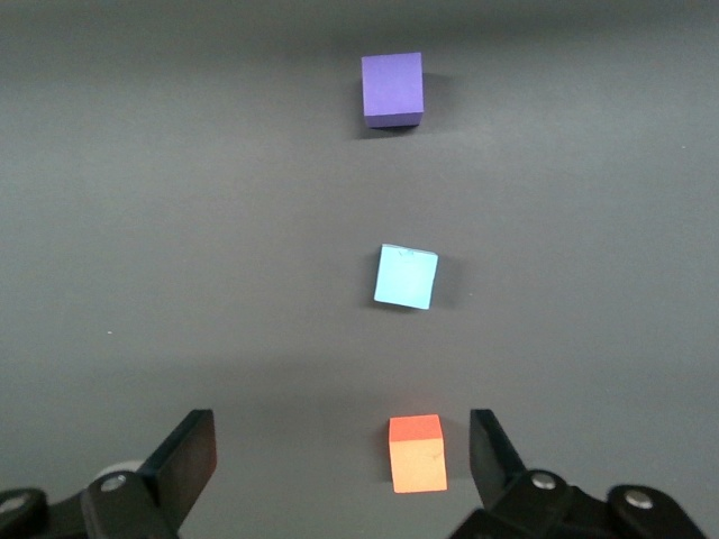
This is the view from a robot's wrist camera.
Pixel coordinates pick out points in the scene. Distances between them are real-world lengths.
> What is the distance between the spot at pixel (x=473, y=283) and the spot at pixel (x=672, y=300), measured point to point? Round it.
About 23 centimeters.
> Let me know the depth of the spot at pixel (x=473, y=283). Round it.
About 52 centimeters.
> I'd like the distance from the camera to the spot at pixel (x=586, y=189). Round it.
About 50 centimeters.
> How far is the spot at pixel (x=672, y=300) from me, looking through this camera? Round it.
About 50 centimeters.
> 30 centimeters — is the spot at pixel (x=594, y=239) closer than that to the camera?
No.
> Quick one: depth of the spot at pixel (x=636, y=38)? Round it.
About 48 centimeters.
